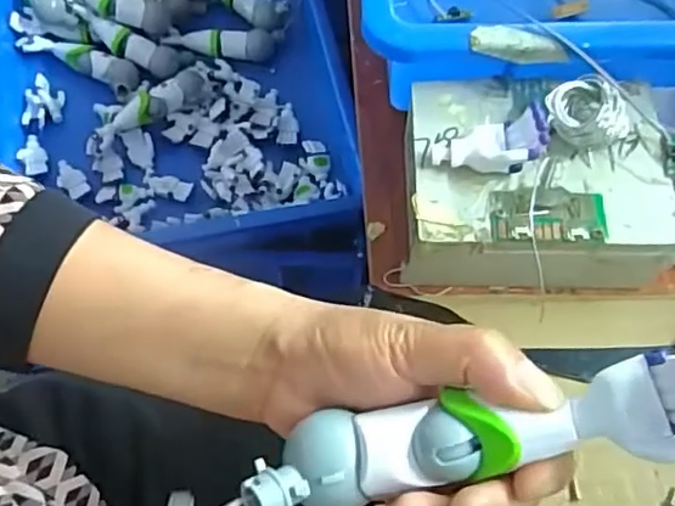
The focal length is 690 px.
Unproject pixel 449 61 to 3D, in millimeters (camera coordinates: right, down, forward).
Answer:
(54, -93, 334)

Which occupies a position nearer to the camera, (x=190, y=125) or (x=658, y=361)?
(x=658, y=361)

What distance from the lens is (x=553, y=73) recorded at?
343 mm

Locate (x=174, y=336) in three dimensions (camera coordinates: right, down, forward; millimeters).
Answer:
(-67, 34, 280)

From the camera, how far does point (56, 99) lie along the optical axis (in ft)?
2.52

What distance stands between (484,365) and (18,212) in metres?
0.20

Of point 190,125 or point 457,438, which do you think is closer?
point 457,438

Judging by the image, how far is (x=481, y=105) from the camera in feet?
1.14

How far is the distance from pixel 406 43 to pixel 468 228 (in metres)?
0.09

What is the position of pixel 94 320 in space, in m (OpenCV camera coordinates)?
(-0.102, 0.028, 0.284)

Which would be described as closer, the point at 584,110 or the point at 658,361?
the point at 658,361

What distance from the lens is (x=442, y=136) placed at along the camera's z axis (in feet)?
1.11

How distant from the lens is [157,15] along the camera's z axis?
2.563ft

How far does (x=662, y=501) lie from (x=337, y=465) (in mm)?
168

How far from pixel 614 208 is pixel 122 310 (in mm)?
226

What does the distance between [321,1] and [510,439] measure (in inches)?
24.53

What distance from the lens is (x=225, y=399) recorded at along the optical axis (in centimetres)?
28.3

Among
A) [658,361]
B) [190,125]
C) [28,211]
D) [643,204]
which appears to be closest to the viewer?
[658,361]

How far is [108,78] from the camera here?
76.6 cm

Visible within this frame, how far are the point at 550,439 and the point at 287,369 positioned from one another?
9.9cm

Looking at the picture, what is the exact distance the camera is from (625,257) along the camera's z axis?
32.2 centimetres

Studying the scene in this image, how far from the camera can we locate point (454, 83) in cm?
35.4

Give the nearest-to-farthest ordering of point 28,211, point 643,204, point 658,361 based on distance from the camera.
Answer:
1. point 658,361
2. point 28,211
3. point 643,204
